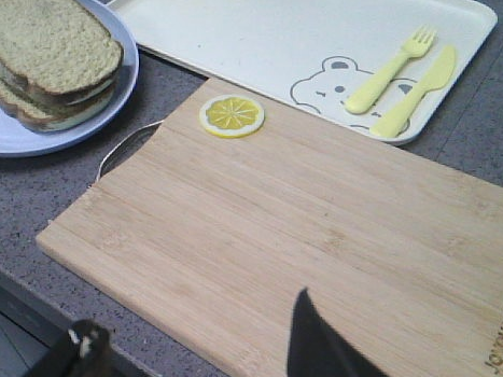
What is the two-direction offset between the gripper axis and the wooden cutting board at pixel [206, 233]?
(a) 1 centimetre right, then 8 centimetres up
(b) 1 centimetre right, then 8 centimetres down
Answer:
b
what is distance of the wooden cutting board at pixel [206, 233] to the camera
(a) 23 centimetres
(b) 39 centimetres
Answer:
b
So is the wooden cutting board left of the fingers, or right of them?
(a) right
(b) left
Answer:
a
